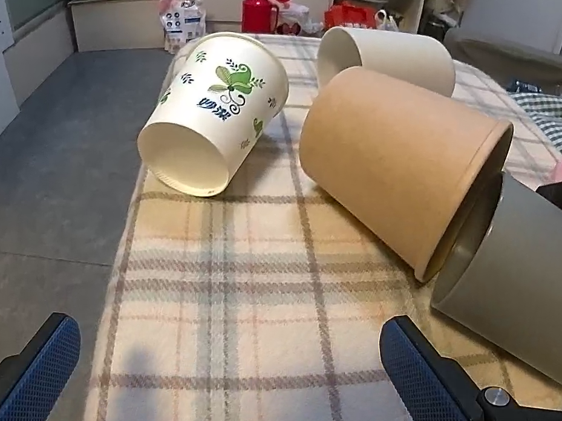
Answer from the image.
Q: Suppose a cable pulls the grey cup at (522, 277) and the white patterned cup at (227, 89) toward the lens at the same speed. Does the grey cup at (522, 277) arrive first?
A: Yes
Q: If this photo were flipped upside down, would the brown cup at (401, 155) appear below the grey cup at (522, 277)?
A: Yes
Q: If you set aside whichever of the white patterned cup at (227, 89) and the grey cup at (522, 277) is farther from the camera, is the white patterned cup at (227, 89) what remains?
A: No
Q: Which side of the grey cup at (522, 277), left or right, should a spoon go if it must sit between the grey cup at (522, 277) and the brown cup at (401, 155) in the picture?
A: Left
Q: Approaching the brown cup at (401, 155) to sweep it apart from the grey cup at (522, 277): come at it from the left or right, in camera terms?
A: Right
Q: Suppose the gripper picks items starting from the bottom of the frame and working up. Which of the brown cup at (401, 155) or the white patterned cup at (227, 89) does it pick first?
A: The brown cup
